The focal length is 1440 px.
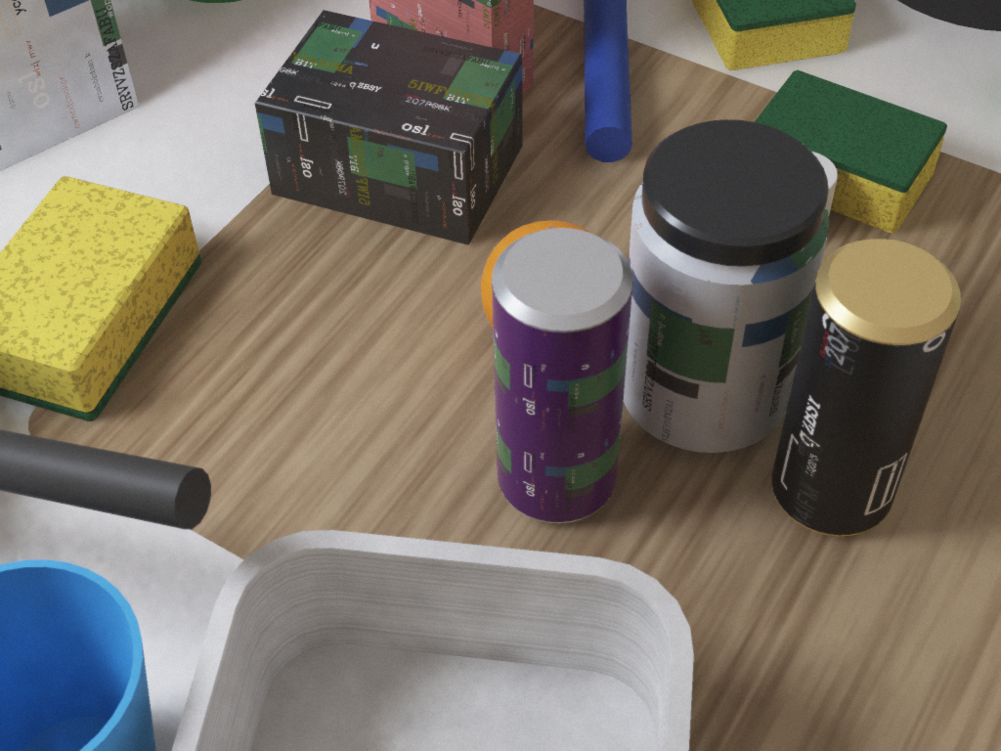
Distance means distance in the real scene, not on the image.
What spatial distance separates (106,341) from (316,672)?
18.7 centimetres

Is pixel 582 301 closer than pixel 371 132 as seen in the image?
Yes

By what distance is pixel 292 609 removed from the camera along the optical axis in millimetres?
557

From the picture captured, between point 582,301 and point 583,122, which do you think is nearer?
point 582,301

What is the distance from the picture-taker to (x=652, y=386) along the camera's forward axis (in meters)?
0.62

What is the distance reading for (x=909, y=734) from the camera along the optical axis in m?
0.56

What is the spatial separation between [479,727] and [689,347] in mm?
174

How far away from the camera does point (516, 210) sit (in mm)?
750

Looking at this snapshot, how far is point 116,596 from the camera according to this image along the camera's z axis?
497 millimetres

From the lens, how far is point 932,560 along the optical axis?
0.61 metres

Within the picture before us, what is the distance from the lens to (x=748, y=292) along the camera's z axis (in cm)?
56.0

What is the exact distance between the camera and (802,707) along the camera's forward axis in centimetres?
56.8

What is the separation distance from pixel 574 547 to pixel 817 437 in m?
0.12

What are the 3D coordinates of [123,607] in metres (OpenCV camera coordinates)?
(-0.130, 0.080, 0.495)

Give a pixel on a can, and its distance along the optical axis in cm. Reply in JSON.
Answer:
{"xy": [862, 383], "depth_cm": 53.7}

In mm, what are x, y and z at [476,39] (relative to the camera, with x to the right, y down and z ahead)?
(-13, -179, 766)

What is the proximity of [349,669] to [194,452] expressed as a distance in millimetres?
137

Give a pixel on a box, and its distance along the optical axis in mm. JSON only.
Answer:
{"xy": [393, 125], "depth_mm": 698}

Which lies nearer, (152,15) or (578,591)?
(578,591)
